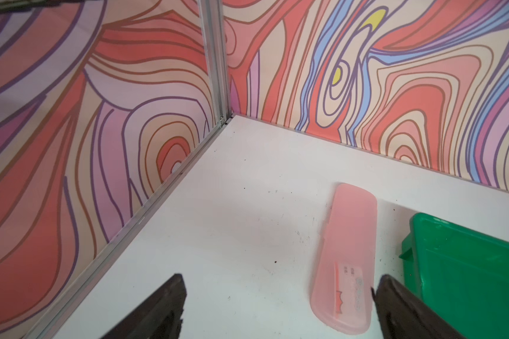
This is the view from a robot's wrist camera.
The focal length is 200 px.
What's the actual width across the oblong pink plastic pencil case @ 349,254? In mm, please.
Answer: 84 millimetres
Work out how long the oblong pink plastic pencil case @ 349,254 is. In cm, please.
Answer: 22 centimetres
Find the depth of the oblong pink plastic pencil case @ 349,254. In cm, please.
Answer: 29 centimetres
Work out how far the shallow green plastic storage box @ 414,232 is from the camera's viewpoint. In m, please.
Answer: 0.27 metres
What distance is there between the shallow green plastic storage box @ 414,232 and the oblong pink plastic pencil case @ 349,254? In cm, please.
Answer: 9 centimetres
